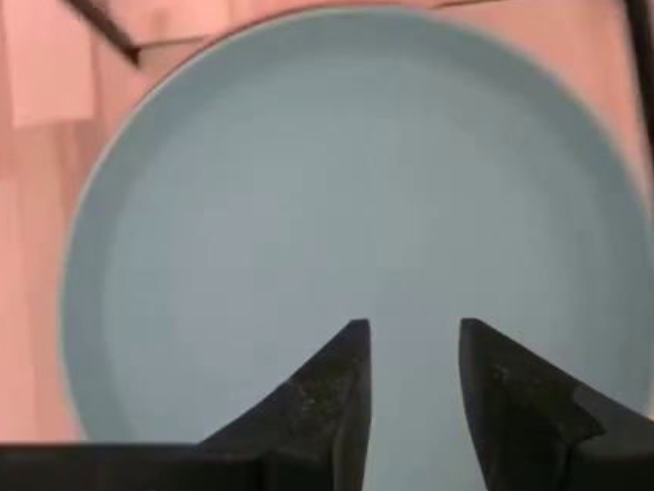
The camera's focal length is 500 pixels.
the spot at pixel (128,230) depth from viewpoint	20.3 centimeters
the spot at pixel (128,230) to the spot at pixel (343,65) dist	10.6 centimeters
the spot at pixel (20,56) or the spot at pixel (497,255) nearer camera	The spot at pixel (497,255)
depth at the spot at pixel (192,175)	21.2 centimeters
the spot at pixel (432,213) observed depth	20.1 centimeters
